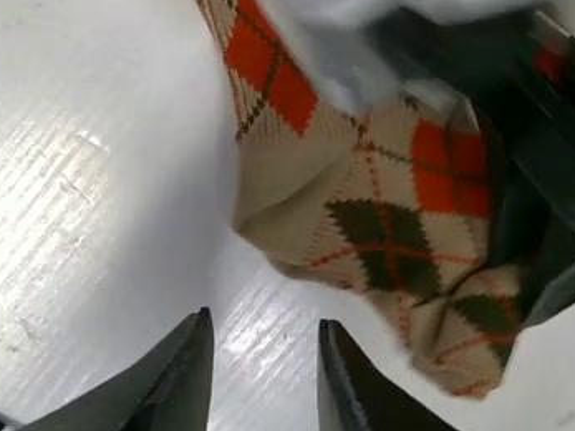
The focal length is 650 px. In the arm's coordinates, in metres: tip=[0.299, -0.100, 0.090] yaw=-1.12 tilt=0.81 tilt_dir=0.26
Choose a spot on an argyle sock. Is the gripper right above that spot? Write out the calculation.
Argyle sock: pixel (368, 204)
Where the gripper would land: (231, 284)
Offset right in the image ≈ 0.046 m
Offset up in the image ≈ 0.029 m
Image right, in the arm's axes = (cos(yaw), sin(yaw)) = (cos(-1.12), sin(-1.12)) = (0.436, -0.900)
Image up, in the arm's axes = (-sin(yaw), cos(yaw)) = (0.900, 0.436)
Move = offset right * image right + offset up * image up = 0.046 * (0.436, -0.900) + 0.029 * (0.900, 0.436) = (0.046, -0.029) m
Goal = tip + move = (0.299, -0.100) + (0.046, -0.029) = (0.345, -0.129) m
Length of the move = sqrt(0.046^2 + (-0.029)^2) = 0.054 m
Lined up (within 0.02 m)? 0.054 >= 0.02, so no
